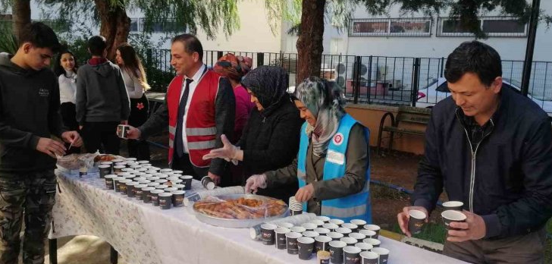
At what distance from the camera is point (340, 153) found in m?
2.52

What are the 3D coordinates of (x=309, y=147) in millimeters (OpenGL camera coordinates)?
(178, -82, -2676)

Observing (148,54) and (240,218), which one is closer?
(240,218)

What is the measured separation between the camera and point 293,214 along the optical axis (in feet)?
7.92

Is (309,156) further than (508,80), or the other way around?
(508,80)

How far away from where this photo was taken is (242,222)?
2.27 meters

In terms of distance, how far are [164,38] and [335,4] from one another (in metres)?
5.56

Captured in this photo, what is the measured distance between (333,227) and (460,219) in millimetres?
558

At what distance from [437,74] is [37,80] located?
25.9 feet

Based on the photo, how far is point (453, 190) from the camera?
6.97 feet

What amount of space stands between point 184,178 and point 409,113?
5709 mm

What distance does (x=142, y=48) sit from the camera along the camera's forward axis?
39.3 feet

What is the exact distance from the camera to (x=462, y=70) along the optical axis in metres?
1.84

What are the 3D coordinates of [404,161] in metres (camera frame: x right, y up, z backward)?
(1.93, -0.44, -7.60)

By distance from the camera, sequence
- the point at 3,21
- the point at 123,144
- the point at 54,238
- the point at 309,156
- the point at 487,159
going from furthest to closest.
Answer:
the point at 3,21 > the point at 123,144 > the point at 54,238 > the point at 309,156 > the point at 487,159

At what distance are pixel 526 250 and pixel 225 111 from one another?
6.50 feet

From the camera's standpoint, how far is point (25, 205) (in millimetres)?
3109

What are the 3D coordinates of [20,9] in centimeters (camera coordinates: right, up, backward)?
(-454, 218, -915)

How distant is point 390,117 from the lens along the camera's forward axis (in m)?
8.32

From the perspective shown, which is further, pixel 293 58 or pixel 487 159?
pixel 293 58

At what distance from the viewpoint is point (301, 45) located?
6.25 m

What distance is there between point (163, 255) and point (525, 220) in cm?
167

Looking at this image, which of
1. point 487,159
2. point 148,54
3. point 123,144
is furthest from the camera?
point 148,54
